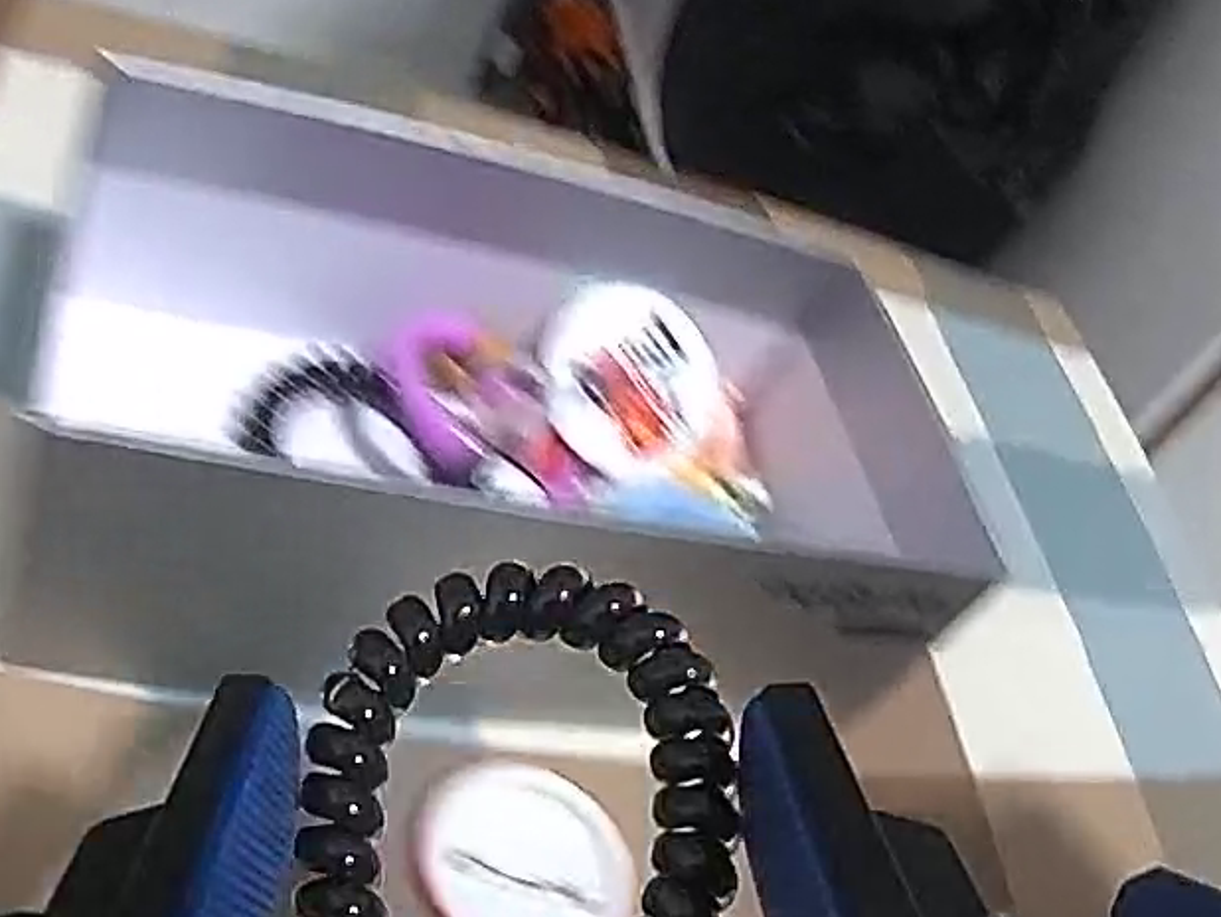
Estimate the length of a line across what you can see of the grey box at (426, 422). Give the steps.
Actual size ≈ 19.8 cm
Edge pixels: (37, 355), (978, 517)
Size in pixels = √((978 − 37)² + (517 − 355)²) = 955 px
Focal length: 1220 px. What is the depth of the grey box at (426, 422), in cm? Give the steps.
Distance = focal length × actual size / size in pixels = 1220 × 19.8 / 955 = 25.3 cm
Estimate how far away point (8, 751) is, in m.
0.183
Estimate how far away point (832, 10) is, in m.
0.574
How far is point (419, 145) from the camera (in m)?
0.243
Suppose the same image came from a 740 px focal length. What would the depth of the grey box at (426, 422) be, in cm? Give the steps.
Distance = focal length × actual size / size in pixels = 740 × 19.8 / 955 = 15.3 cm
